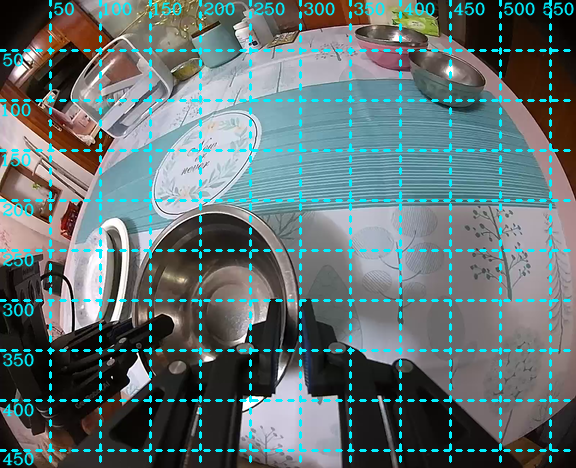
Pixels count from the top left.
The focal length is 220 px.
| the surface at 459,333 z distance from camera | 5.1 inches |
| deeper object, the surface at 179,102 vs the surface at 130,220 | the surface at 179,102 |
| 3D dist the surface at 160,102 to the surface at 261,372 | 27.8 inches |
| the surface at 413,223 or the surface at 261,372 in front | the surface at 261,372 |
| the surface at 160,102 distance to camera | 17.9 inches |
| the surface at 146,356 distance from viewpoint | 5.2 inches |
